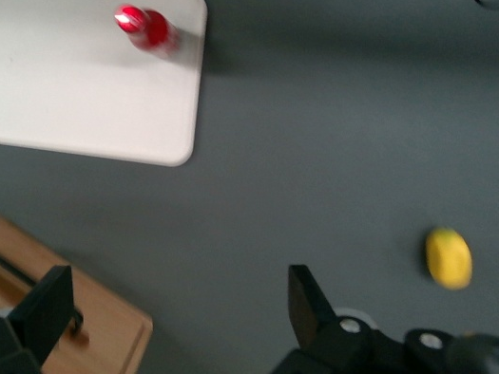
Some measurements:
length (the yellow lemon seen at column 448, row 257) (cm)	8.6
Euclidean distance the yellow lemon seen at column 448, row 257 to the coke bottle seen at column 144, row 27 (cm)	51.5
the wooden two-drawer cabinet seen at column 5, row 289 distance to camera (cm)	49.5
the wooden two-drawer cabinet seen at column 5, row 289 to the pale cream-pink tray seen at column 63, row 80 dist (cm)	31.5
